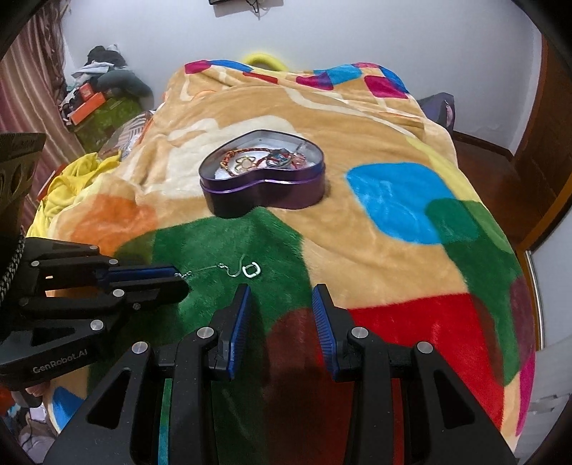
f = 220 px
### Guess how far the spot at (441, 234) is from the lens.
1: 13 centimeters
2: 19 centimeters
1

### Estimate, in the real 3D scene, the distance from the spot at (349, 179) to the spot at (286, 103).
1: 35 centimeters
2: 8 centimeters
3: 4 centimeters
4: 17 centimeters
4

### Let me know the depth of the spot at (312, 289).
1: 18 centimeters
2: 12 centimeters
2

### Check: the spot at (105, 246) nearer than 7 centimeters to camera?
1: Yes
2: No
2

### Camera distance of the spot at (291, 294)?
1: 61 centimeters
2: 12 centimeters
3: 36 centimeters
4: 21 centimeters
2

